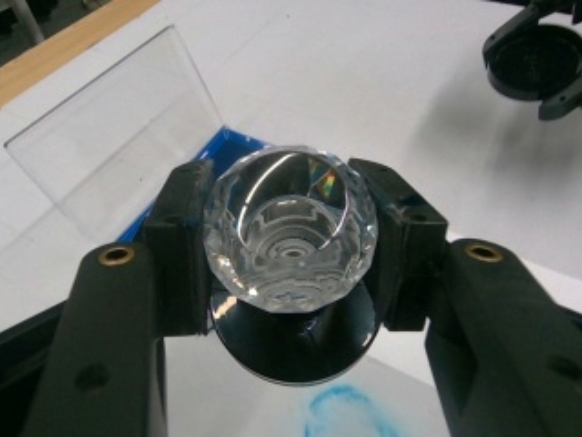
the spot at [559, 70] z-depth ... 26.2 centimetres.
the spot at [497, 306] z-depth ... 6.6 centimetres.
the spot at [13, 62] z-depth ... 43.2 centimetres.
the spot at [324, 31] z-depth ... 43.9 centimetres.
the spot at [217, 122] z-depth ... 34.0 centimetres.
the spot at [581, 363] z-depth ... 5.6 centimetres.
